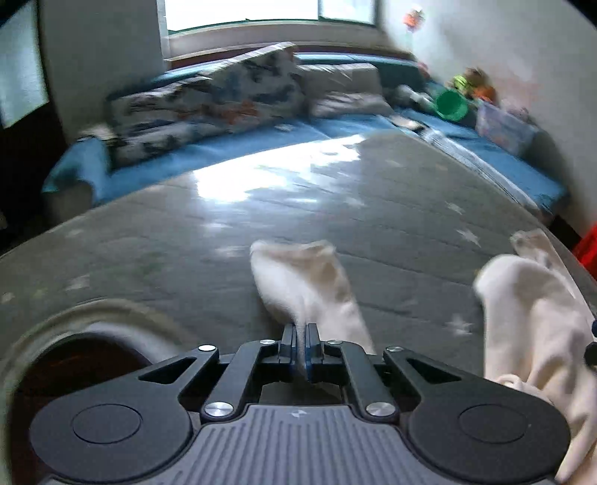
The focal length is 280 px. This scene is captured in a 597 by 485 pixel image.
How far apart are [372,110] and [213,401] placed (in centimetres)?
181.1

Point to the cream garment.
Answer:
(537, 336)

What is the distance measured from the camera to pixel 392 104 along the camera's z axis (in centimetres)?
171.1

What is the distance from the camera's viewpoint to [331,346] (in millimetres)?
104

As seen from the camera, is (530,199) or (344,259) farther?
(530,199)

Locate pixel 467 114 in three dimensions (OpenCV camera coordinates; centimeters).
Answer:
(114.4, -101.5, 144.9)

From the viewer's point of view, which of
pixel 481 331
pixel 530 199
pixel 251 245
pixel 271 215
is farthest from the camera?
pixel 530 199

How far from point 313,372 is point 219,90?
1.599 metres

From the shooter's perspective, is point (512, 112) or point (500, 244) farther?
point (512, 112)

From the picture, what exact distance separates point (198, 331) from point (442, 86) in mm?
2426

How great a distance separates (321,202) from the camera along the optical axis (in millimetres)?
318

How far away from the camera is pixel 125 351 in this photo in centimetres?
19.0

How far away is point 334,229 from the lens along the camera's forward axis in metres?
0.284

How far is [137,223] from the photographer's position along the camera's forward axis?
29.8 cm

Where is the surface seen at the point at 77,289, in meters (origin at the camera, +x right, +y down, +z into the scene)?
(-0.240, 0.028, 0.228)

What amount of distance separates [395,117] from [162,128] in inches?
53.63

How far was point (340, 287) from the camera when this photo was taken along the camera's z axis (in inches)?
7.98

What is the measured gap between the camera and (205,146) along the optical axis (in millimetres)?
1227
